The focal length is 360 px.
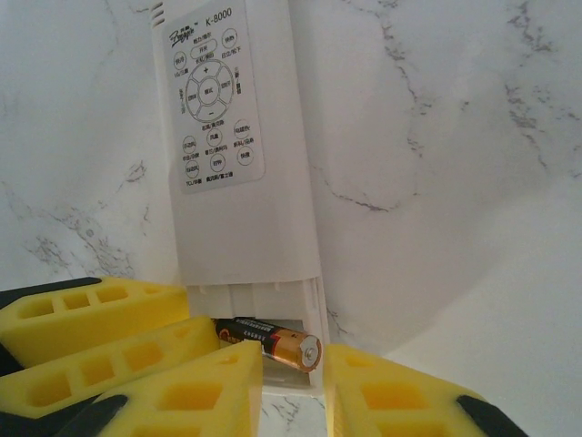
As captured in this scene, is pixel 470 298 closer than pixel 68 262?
Yes

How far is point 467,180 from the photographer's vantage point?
0.101 metres

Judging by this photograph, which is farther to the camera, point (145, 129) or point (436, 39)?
point (145, 129)

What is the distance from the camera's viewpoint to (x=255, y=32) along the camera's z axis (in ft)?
0.368

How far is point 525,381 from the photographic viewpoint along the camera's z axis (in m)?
0.096

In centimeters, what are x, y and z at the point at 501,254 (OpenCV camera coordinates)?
(5.8, 0.9, 9.8)

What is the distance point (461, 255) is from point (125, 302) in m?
0.115

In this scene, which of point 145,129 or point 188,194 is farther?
point 145,129

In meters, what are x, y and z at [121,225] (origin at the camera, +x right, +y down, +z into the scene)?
(-0.080, 0.002, 0.168)

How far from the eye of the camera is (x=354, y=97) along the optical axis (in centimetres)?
11.5

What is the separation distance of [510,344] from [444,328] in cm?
1.7

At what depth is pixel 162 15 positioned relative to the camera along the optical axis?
0.422 feet

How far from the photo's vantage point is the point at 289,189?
0.108 m

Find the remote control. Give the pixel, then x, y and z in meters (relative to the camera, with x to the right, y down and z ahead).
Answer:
(255,228), at (-0.011, 0.002, 0.113)

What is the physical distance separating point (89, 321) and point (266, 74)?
4.06 inches

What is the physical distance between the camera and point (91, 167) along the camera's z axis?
0.581ft

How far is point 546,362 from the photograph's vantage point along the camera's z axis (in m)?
0.094

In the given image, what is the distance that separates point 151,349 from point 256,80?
90mm
